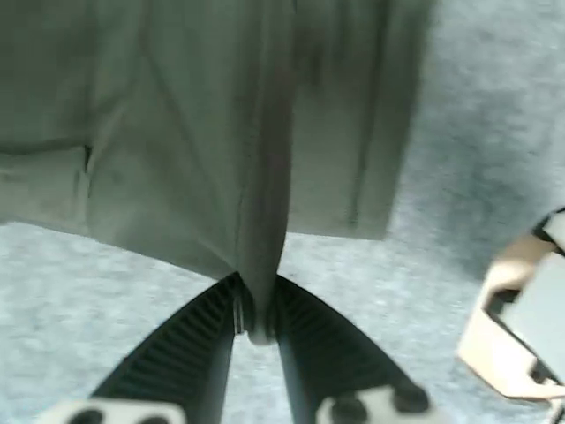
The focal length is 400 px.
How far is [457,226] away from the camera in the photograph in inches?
7.67

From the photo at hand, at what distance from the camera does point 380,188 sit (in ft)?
0.615

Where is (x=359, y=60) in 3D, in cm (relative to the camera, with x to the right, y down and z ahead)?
(3.2, -6.2, 16.3)

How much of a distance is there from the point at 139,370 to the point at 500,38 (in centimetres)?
17.9

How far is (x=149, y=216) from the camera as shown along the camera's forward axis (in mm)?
165

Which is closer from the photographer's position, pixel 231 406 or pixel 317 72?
pixel 317 72

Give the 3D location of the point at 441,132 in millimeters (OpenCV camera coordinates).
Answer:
(72, -36, 179)

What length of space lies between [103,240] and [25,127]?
54 mm

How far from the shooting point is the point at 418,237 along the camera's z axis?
0.649 feet

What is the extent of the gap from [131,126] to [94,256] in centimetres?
7.1

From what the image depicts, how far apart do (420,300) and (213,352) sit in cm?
14.7

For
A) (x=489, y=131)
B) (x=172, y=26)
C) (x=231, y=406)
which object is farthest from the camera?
(x=231, y=406)

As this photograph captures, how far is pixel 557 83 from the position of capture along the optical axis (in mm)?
171

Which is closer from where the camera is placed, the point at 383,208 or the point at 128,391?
the point at 128,391

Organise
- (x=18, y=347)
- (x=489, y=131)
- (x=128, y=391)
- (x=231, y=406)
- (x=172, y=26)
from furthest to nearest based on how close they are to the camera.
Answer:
(x=231, y=406) > (x=18, y=347) > (x=489, y=131) > (x=172, y=26) > (x=128, y=391)

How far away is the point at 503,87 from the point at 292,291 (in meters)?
0.131

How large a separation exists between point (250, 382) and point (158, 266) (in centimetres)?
9.0

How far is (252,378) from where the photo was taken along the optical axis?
230mm

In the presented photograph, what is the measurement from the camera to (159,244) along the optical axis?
6.76 inches

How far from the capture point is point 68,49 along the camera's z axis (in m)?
0.147

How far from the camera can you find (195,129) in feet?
0.507

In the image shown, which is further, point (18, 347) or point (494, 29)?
point (18, 347)

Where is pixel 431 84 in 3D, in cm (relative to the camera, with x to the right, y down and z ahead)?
(6.4, -5.5, 17.1)
